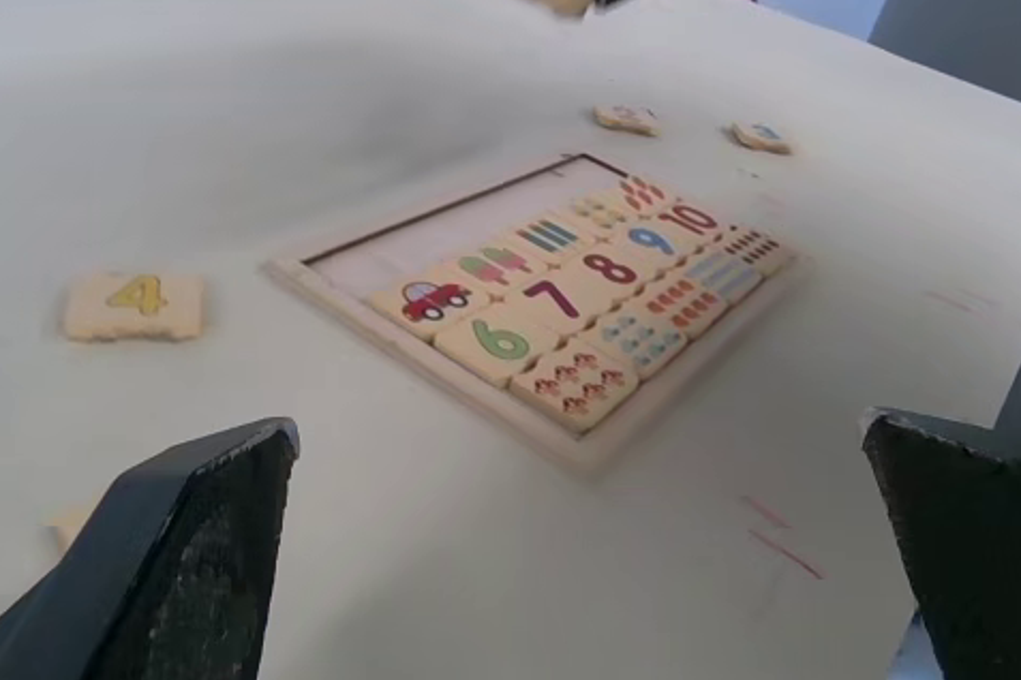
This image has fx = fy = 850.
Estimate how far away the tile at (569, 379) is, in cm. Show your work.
True span ≈ 2.7 cm
Edge pixels: (539, 360), (613, 407)
Span in the image = √((613 − 539)² + (407 − 360)²) = 88 px
Depth = focal length × true span ÷ span in the image = 850 × 2.7 ÷ 88 = 26.1 cm
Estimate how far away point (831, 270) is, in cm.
36.7
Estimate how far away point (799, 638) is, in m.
0.196
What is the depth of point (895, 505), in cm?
9.5
